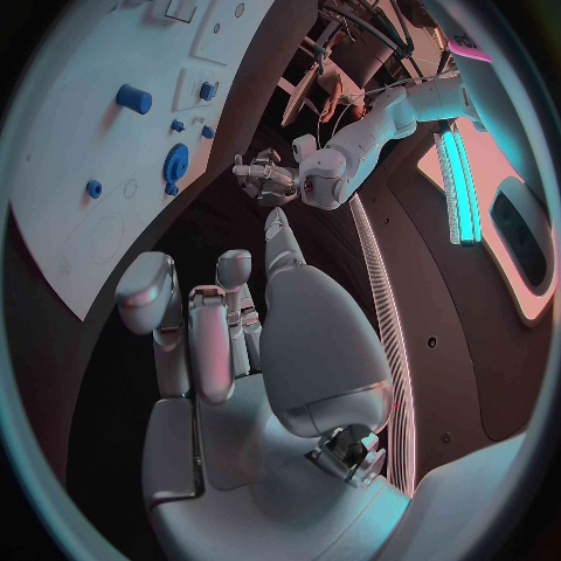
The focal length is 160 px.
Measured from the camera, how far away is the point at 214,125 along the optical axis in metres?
0.273

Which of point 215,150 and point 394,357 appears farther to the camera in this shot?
point 394,357

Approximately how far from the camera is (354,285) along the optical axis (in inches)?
56.81

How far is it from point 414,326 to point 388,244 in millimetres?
906

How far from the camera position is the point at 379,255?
67.64 inches

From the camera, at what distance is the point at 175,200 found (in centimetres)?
30.9

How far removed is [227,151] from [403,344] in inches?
64.64

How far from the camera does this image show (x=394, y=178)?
183.0cm

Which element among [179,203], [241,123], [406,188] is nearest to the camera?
[179,203]

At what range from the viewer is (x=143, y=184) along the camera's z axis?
0.548ft

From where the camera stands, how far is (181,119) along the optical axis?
0.171 metres

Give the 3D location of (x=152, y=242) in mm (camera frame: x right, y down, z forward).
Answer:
(-272, -67, 279)

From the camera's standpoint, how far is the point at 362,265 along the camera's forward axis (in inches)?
69.36

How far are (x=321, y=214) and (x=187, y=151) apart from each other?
1.691m

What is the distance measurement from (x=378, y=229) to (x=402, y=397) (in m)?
1.703

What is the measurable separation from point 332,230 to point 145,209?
1.749 metres

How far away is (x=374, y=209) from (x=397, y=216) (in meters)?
0.490

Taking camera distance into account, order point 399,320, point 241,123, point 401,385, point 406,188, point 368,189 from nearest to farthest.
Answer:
point 241,123, point 401,385, point 399,320, point 406,188, point 368,189

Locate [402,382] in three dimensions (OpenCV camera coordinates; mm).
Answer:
(1009, 654, 916)

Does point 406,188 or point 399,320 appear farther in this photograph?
point 406,188

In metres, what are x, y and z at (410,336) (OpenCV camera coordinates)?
(1.194, 0.394, 1.064)

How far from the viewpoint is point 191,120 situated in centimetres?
19.4

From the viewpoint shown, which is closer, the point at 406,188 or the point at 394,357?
the point at 394,357
